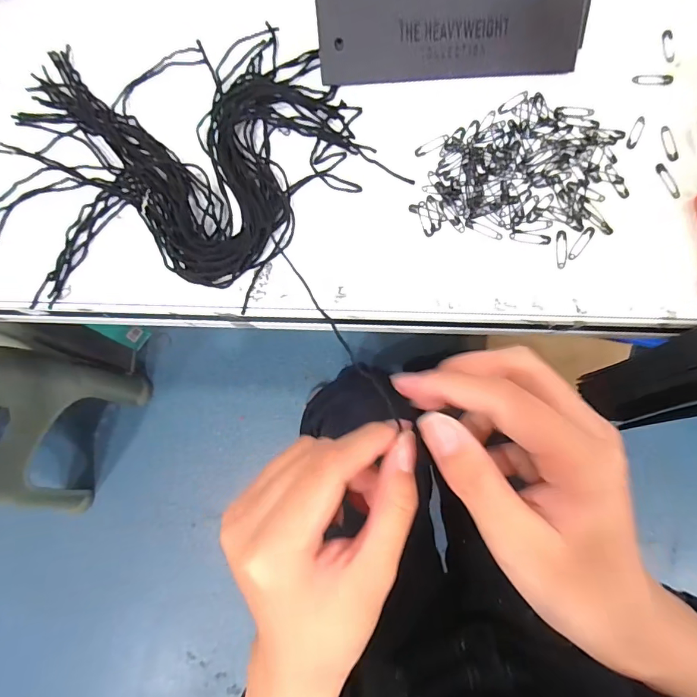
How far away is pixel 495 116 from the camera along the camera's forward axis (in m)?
0.224

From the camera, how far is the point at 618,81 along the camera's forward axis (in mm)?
226

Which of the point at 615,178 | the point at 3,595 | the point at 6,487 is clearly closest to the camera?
the point at 615,178

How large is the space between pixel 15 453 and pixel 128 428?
0.265 m

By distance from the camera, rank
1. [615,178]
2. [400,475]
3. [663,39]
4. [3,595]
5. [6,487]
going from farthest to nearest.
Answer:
[3,595] → [6,487] → [663,39] → [615,178] → [400,475]

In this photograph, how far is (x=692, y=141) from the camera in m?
0.213

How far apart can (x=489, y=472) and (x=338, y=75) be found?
205 millimetres

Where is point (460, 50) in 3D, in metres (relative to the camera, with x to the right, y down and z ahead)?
(0.056, -0.145, 0.227)

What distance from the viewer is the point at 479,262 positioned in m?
0.203

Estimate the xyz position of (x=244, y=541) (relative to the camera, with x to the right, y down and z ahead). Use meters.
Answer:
(-0.038, 0.072, 0.154)

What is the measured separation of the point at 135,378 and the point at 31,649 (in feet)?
1.966

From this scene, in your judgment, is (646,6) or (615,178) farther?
(646,6)

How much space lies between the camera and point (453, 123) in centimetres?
22.4

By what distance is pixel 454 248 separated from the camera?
20.6 cm

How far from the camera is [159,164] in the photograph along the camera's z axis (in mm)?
223

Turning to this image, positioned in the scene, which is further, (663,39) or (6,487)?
(6,487)

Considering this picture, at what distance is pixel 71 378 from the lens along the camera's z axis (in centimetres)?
78.2

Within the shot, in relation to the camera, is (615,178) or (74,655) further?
(74,655)

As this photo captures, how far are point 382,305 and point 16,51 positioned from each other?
0.238 metres

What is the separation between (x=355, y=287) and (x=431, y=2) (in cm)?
14.2

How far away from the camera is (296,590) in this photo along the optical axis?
14.6 centimetres

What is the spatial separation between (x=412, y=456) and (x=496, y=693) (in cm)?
31.2

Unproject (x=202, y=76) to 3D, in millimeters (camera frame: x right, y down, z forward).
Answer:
(-74, -137, 240)
